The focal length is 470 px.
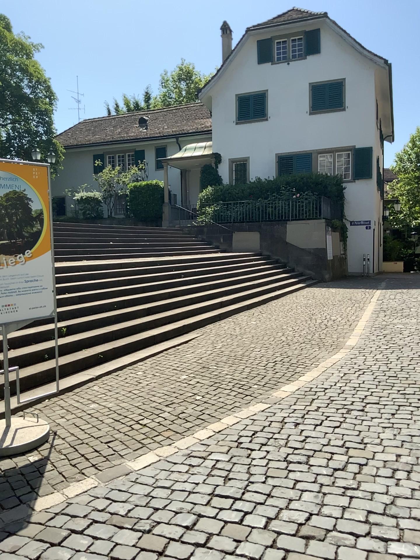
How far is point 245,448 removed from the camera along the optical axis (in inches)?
142

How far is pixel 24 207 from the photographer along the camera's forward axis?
3.87 metres

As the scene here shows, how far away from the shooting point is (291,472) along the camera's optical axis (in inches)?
125

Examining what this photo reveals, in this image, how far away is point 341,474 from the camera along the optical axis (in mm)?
3102

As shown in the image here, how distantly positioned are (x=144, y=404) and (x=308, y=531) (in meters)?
2.26

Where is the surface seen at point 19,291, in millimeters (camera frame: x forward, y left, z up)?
(3869, 1585, -104)

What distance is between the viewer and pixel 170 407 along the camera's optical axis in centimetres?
443

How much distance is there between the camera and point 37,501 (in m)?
2.96

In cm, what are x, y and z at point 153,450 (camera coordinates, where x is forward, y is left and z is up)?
(366, 45, -135)

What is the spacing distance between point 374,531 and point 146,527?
1238 mm

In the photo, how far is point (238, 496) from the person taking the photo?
2.89m

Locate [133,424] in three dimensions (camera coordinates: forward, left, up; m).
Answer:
(4.09, 0.68, -1.28)

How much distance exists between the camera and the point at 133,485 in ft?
10.2

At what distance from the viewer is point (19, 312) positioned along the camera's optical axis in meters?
3.89
